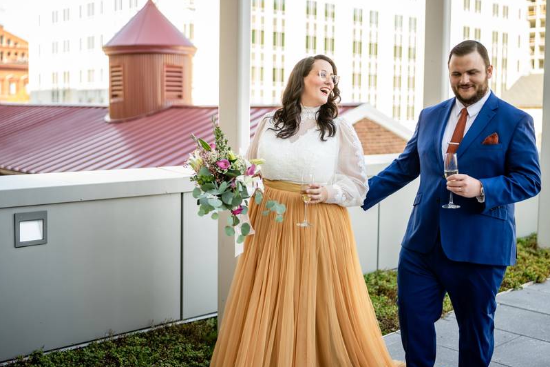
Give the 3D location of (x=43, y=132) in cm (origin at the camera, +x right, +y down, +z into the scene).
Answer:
(-1340, -297, 3890)

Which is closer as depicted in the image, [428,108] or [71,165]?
[428,108]

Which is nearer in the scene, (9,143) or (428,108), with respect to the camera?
(428,108)

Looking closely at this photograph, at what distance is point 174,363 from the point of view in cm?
475

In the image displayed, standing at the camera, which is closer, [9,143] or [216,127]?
[216,127]

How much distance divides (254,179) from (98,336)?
7.09ft

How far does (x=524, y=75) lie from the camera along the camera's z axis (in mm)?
57368

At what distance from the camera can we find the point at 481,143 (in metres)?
3.53

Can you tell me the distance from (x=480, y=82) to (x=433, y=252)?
94cm

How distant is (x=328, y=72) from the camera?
12.6ft

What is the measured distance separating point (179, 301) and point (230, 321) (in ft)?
5.79

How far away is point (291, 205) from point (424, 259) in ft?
2.59

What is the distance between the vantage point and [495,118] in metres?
3.52

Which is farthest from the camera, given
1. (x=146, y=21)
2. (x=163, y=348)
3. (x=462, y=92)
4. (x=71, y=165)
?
(x=146, y=21)

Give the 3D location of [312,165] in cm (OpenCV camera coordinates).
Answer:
(21, -10, 380)

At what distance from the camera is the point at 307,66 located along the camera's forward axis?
3860 mm

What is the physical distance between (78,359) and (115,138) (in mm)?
30348

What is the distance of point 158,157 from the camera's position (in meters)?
29.3

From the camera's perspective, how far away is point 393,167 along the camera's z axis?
4.14 metres

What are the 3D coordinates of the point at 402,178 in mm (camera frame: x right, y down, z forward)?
(772, -32, 4123)

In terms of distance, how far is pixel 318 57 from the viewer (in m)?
3.90

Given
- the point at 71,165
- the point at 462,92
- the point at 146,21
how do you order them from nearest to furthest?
the point at 462,92 → the point at 71,165 → the point at 146,21

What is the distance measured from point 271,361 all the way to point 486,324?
3.82 ft
